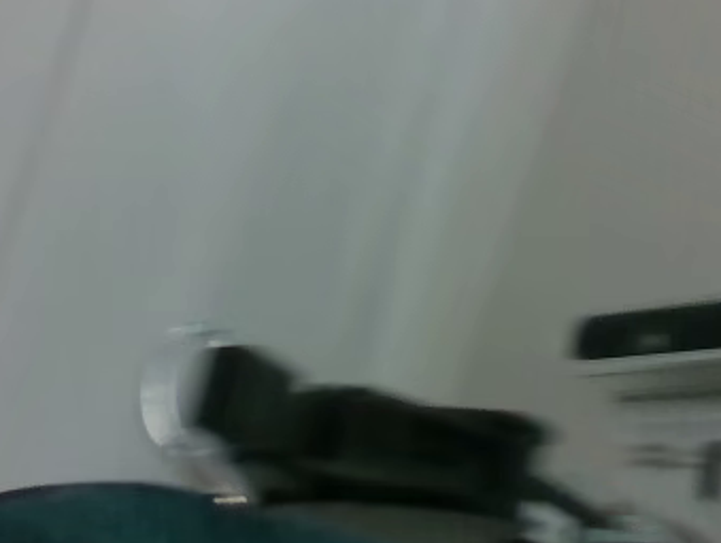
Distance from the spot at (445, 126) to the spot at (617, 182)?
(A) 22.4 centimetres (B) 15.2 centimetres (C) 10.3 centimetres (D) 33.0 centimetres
D
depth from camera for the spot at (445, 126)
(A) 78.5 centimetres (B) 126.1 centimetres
B
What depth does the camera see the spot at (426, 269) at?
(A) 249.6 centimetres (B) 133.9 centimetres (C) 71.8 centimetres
B
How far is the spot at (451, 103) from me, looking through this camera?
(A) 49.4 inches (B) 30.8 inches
A
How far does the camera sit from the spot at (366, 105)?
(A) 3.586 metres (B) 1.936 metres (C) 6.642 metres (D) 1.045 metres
D
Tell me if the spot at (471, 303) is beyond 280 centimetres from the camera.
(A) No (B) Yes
A
